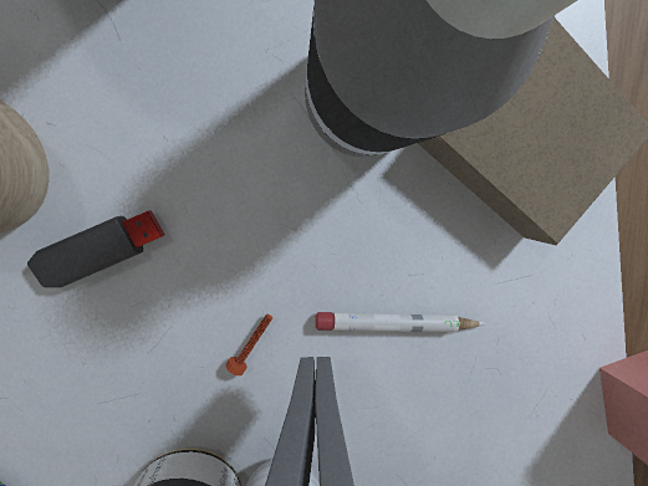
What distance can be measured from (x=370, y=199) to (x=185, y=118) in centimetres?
8.6

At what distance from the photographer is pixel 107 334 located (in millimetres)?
164

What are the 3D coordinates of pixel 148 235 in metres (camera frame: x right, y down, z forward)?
(-0.074, -0.003, 0.152)

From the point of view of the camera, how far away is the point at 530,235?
0.16 metres

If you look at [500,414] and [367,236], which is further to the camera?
[500,414]

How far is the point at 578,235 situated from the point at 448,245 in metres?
0.07

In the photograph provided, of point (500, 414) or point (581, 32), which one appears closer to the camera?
point (581, 32)

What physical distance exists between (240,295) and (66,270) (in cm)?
7.1

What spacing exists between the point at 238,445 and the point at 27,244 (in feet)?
0.45

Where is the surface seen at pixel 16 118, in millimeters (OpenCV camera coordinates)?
(-118, -48, 143)

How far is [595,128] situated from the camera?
0.14m

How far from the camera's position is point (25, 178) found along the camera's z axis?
13.9 cm

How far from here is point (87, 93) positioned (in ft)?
0.48

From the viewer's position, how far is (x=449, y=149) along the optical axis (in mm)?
141

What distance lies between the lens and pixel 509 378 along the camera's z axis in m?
0.19

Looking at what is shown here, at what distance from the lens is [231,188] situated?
0.16m
